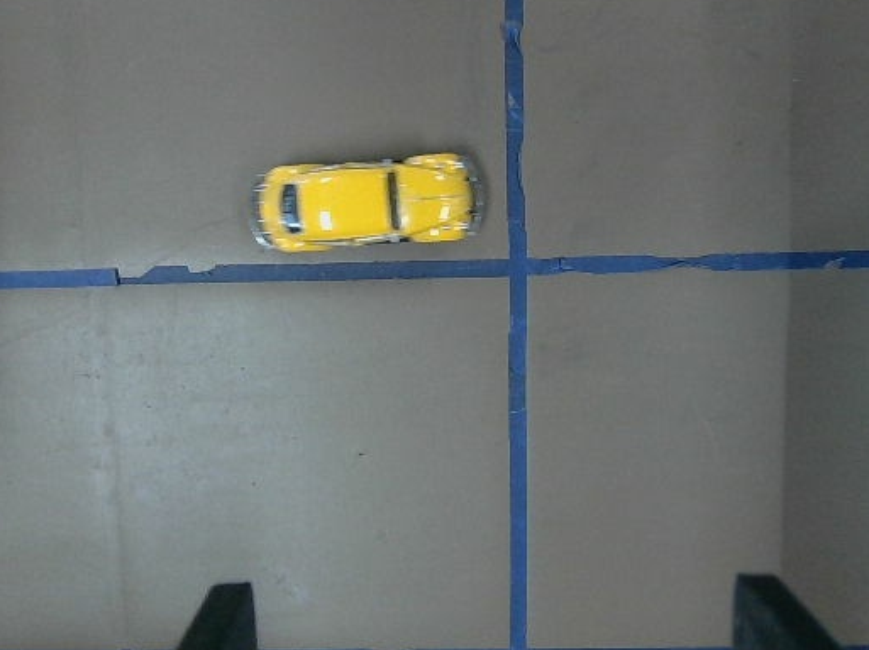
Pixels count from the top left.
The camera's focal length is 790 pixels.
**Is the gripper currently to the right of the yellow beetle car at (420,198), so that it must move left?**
Yes

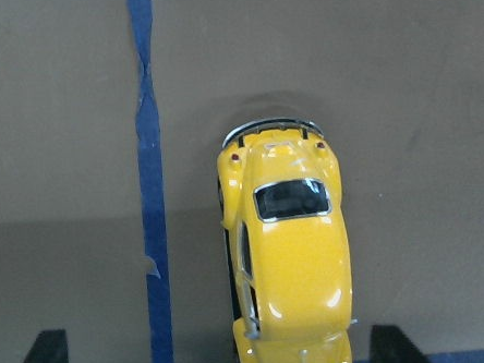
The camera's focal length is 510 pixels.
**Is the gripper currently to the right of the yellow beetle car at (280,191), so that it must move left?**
No

